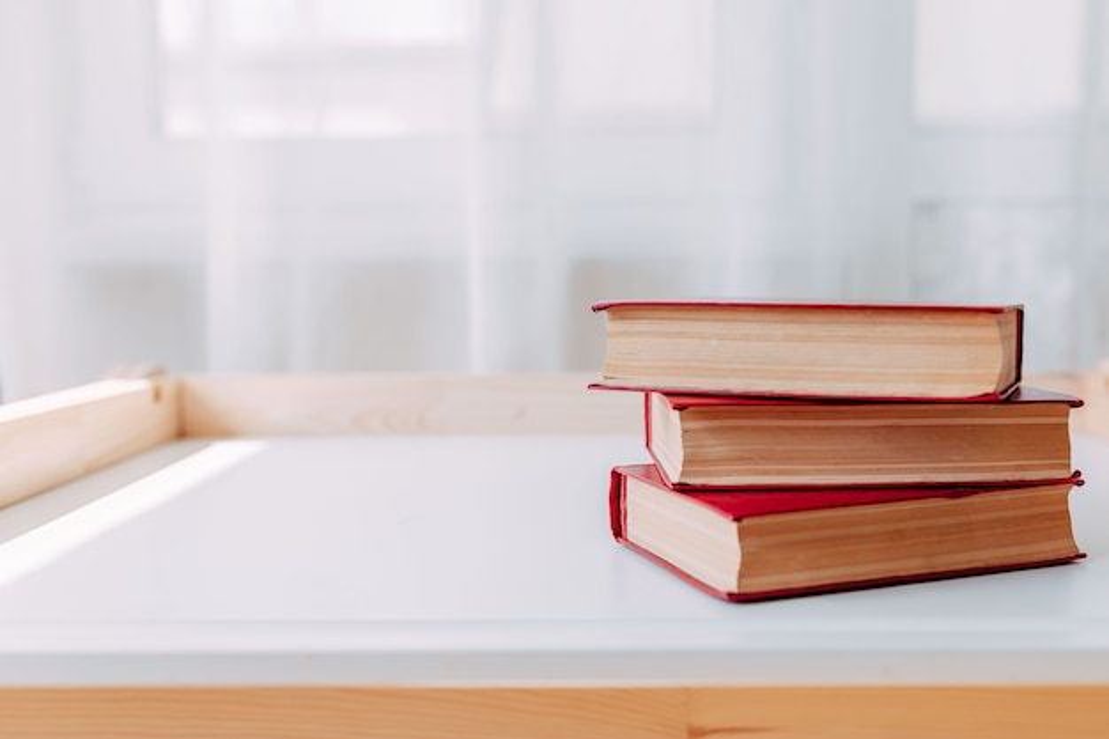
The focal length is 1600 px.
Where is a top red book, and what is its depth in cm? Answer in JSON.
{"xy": [812, 348], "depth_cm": 65.8}
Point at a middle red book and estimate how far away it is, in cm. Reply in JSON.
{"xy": [858, 440], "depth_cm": 65.1}
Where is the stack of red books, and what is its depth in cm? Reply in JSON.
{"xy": [837, 443], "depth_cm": 65.0}
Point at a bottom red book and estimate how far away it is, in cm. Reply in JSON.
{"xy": [837, 532], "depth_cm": 62.5}
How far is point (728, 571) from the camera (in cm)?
61.7
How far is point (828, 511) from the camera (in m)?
0.623
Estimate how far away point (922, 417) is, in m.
0.656
